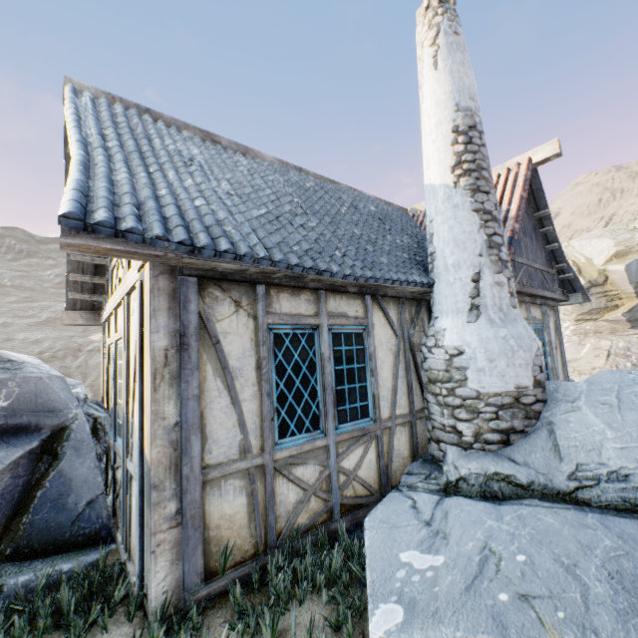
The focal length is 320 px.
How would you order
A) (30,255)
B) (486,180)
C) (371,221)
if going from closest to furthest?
(486,180) → (371,221) → (30,255)

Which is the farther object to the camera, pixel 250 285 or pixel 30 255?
pixel 30 255

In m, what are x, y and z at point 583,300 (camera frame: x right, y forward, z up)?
(6.61, 7.97, 0.46)

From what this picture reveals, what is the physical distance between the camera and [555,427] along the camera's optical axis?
3.90 metres

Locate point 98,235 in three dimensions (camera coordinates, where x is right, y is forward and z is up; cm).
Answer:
(-165, 238, 62)

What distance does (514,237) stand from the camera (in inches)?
217

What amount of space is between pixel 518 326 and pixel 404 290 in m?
1.62

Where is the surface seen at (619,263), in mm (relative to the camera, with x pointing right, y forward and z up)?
(25925, 27516, 4772)

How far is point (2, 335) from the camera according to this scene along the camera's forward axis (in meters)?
38.4

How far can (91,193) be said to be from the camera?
2551 millimetres

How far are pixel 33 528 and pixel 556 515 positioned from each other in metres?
5.29

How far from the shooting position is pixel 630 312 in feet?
89.8

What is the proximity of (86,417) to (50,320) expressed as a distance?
58.1m

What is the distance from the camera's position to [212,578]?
2.84 metres

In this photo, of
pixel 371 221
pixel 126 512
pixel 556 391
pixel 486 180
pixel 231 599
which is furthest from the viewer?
pixel 371 221

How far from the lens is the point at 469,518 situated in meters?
3.12

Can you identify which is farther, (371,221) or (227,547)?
(371,221)

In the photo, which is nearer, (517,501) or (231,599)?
(231,599)

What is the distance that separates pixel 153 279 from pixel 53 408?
2.37 metres

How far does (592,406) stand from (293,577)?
154 inches

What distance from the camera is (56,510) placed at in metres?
3.56

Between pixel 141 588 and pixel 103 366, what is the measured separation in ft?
13.2

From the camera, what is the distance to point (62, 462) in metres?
3.70
